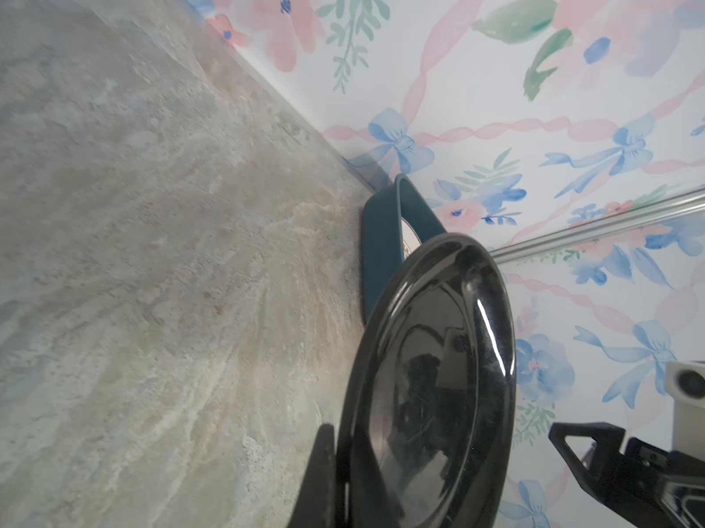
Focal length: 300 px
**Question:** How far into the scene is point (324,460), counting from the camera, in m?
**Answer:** 0.073 m

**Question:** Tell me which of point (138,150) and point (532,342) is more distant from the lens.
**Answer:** point (532,342)

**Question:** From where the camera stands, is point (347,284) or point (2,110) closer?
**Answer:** point (2,110)

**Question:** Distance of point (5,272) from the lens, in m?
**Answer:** 0.136 m

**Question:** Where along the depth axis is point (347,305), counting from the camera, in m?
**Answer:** 0.365 m

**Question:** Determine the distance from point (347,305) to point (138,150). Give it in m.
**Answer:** 0.247 m

